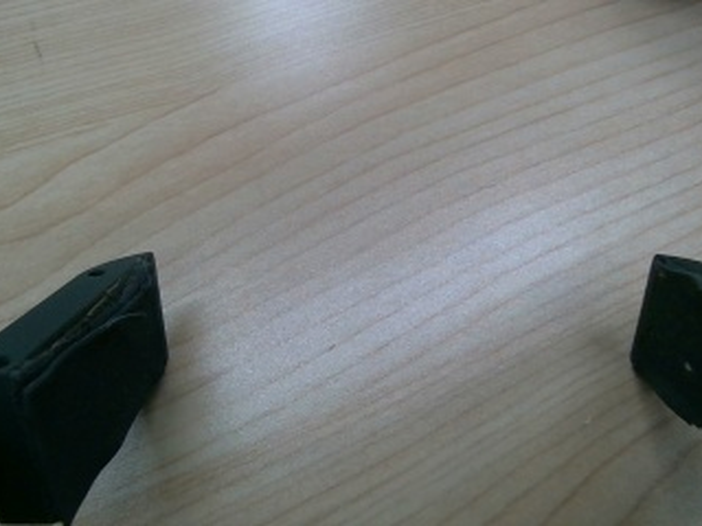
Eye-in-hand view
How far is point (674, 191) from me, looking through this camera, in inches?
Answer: About 4.4 in
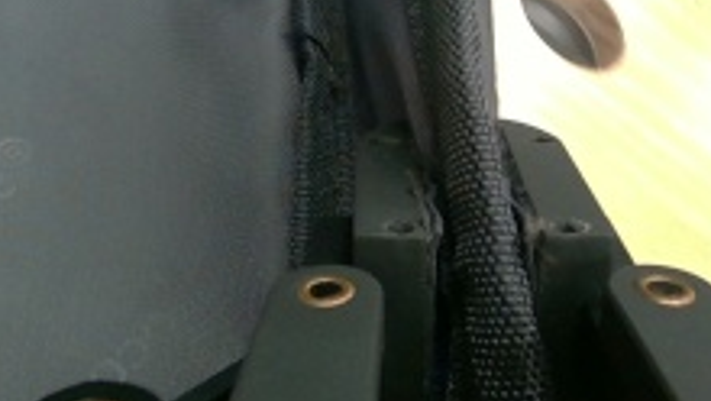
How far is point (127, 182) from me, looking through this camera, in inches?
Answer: About 4.6 in
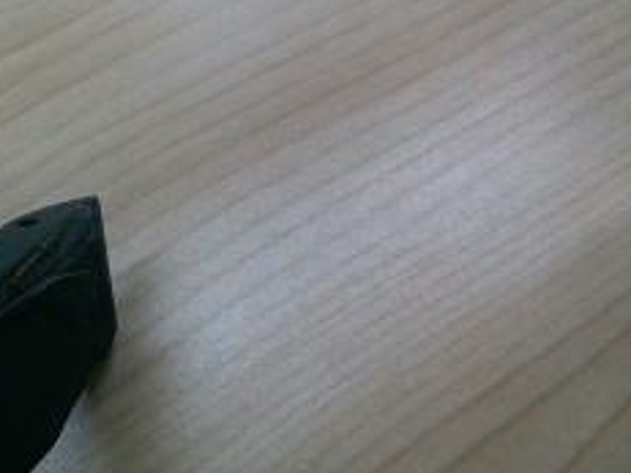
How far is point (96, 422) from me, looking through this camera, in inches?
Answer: About 3.7 in
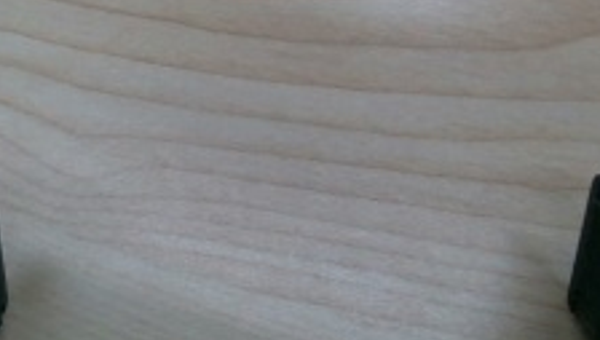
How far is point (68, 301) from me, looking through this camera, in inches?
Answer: About 3.8 in
